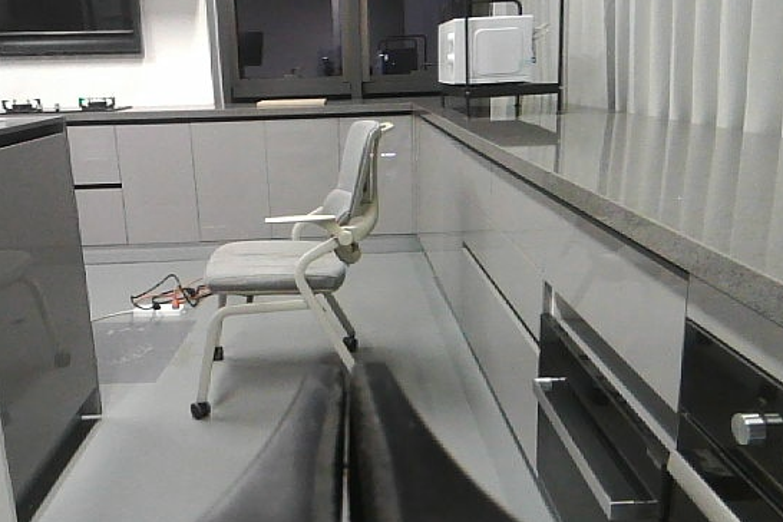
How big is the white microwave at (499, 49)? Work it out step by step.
Physical span ≈ 38.8 cm
Endpoints: (439, 52), (533, 48)
Span in the image = √((533 − 439)² + (52 − 48)²) = 94 px
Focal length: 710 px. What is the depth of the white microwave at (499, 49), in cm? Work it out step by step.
Distance from the camera = focal length × physical span / span in the image = 710 × 38.8 / 94 = 293.1 cm
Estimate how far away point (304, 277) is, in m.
2.168
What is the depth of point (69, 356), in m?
2.024
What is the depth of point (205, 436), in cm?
208.0
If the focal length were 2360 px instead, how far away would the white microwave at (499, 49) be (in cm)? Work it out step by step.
Distance from the camera = focal length × physical span / span in the image = 2360 × 38.8 / 94 = 974.1 cm
